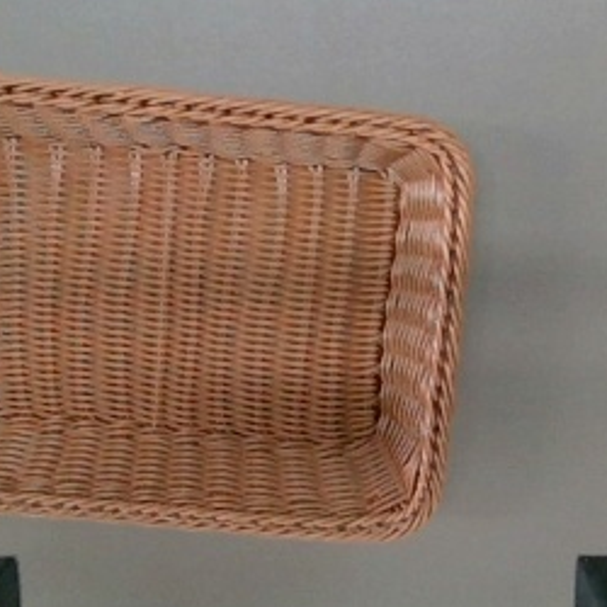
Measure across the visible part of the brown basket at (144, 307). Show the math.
Real size: about 23.8 cm
Opposite edges: (117, 517), (155, 89)
Size in pixels = sqrt((155 - 117)^2 + (517 - 89)^2) = 430 px
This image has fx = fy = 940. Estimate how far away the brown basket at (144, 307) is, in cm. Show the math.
Depth = focal length * real size / size in pixels = 940 * 23.8 / 430 = 52.0 cm
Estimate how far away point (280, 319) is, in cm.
57.0
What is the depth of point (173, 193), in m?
0.555
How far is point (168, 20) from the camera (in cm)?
54.0
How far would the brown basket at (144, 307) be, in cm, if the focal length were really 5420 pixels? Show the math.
Depth = focal length * real size / size in pixels = 5420 * 23.8 / 430 = 300.0 cm
